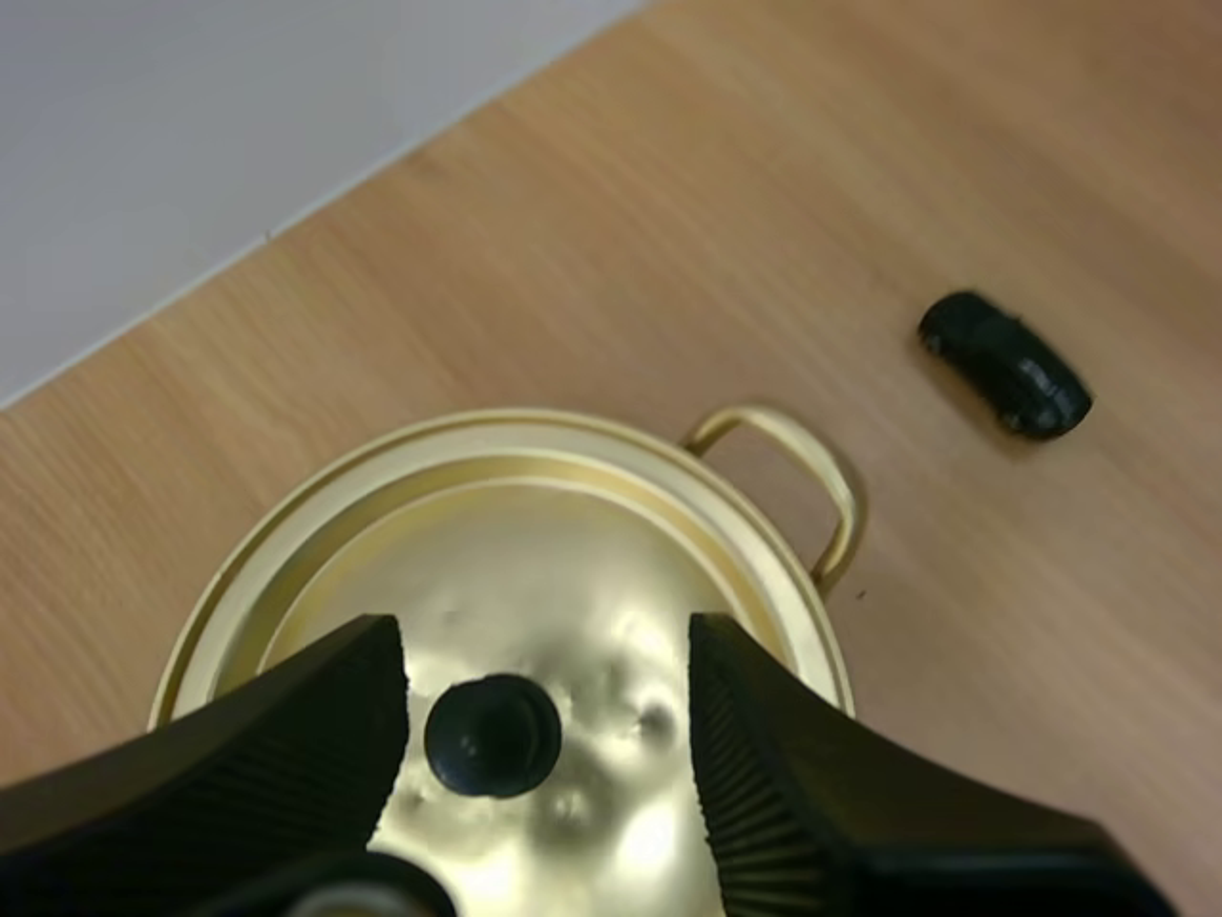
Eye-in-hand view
Horizontally in the photo, is the path from the lid to the car to the right or to the left?
a: right b: left
a

Is the car more than 2.1in wide from edge to edge?
a: No b: Yes
a

Vertical direction only, in the image: which way is the lid from the car, up or down?
a: up b: down
b

